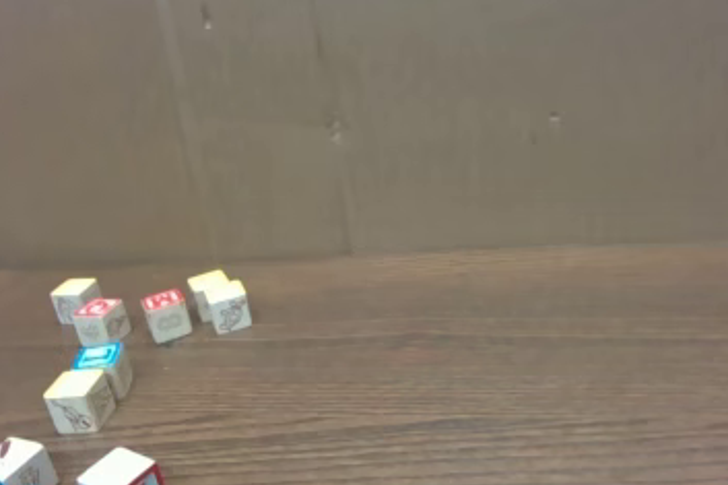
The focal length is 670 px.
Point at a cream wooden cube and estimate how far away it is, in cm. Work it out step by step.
Position in the image: (79, 401)
Endpoints: (70, 372), (90, 431)
Span in pixels = √((90 - 70)² + (431 - 372)²) = 62 px
Physical span ≈ 4.1 cm
Depth = focal length × physical span / span in pixels = 670 × 4.1 / 62 = 44.3 cm
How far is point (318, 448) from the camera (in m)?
0.399
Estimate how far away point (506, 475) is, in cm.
36.0
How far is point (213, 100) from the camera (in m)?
0.614
